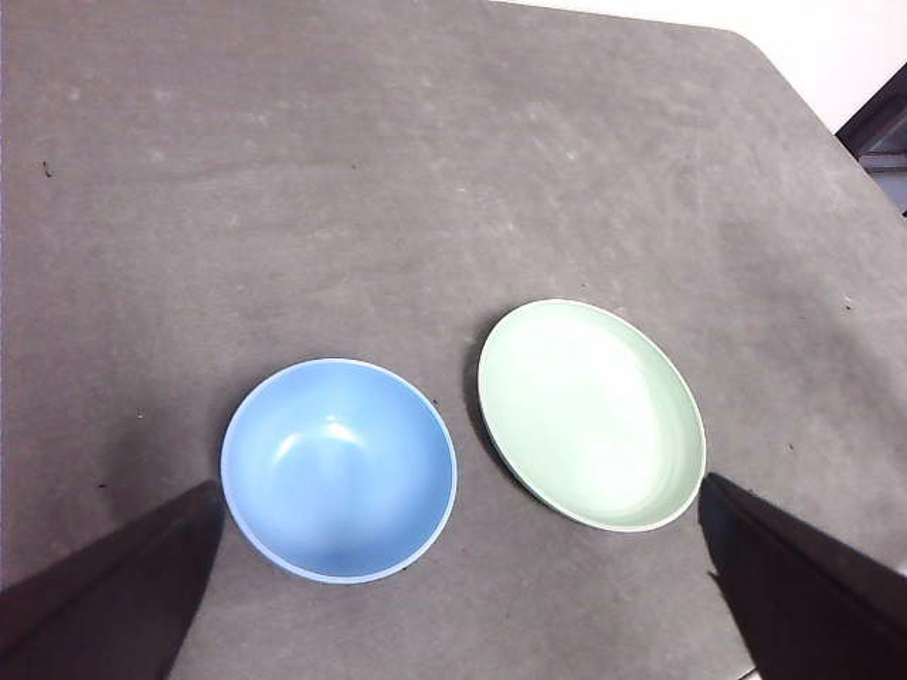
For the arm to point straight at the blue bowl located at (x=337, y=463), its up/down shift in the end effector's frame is 151 mm down.
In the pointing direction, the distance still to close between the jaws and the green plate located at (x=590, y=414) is 363 mm.
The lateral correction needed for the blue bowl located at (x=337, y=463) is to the left.
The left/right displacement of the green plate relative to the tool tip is 101 mm to the right.
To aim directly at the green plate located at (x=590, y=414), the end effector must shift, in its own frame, down.
